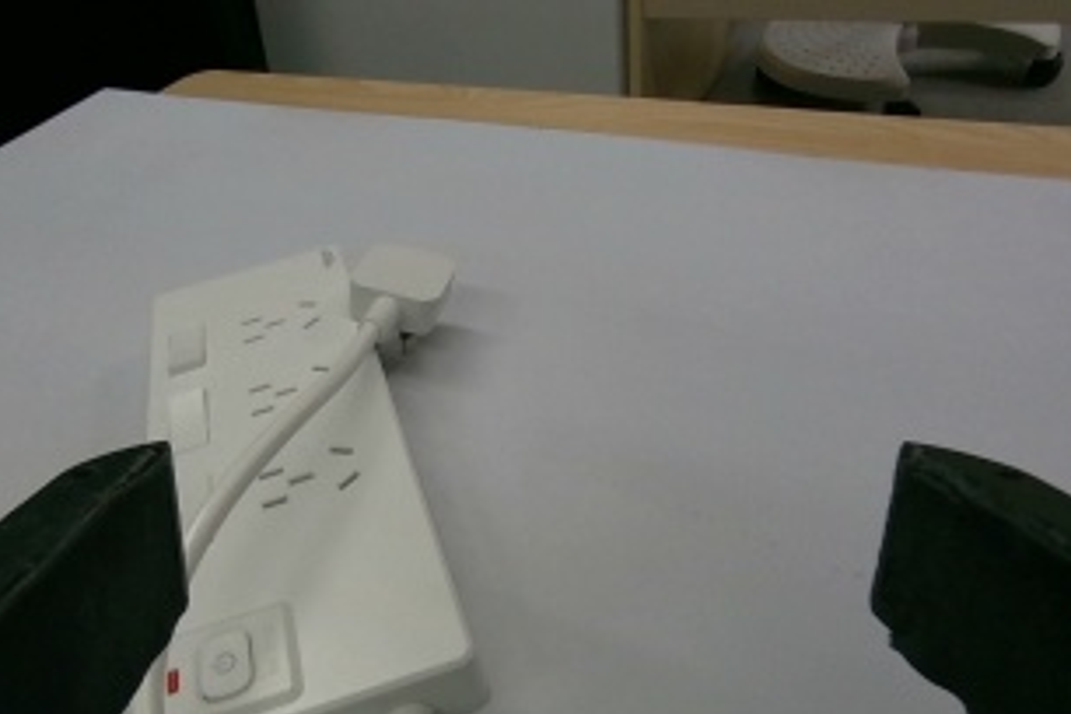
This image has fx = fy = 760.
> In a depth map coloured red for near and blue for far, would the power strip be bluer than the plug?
no
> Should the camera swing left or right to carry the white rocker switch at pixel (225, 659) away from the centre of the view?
right
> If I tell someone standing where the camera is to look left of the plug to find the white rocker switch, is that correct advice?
yes
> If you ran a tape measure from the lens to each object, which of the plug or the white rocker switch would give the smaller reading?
the white rocker switch
